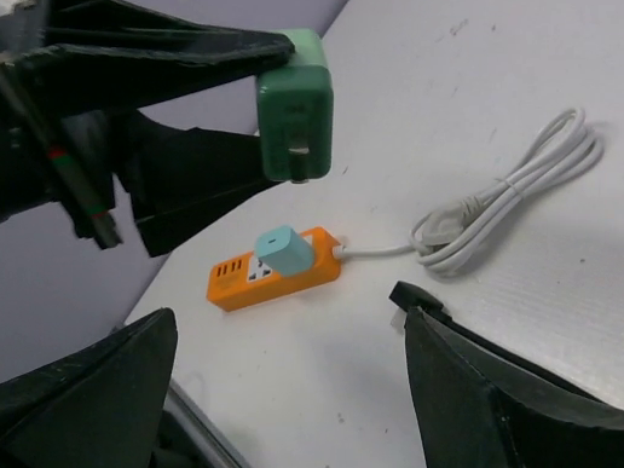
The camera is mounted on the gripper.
Fingertips to the green plug adapter, what's the distance in cm? Tell me briefly.

It's 7.6 cm.

distance left right from fingers to the teal plug @ (283, 249) in cm? Tell me briefly.

Should be 1.6 cm to the left.

By how much should the gripper move forward to bring its tips level with the teal plug @ (283, 249) in cm? Tell me briefly.

About 21.0 cm, forward only.

